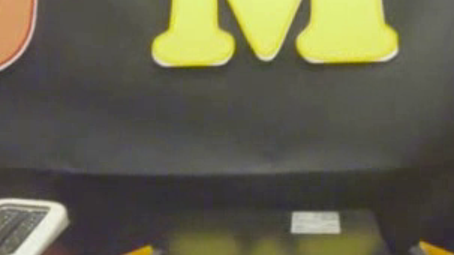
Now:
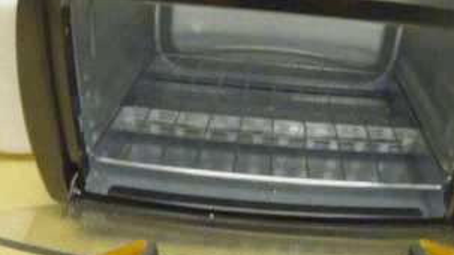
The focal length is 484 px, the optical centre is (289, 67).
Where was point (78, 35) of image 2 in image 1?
out of view
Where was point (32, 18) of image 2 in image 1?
out of view
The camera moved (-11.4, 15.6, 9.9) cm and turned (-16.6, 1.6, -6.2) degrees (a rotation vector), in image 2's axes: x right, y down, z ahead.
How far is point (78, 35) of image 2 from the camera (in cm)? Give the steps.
In image 1: out of view, so can't triangulate
Estimated depth ≈ 27.0 cm
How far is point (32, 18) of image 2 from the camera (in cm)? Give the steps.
In image 1: out of view, so can't triangulate
Estimated depth ≈ 23.6 cm
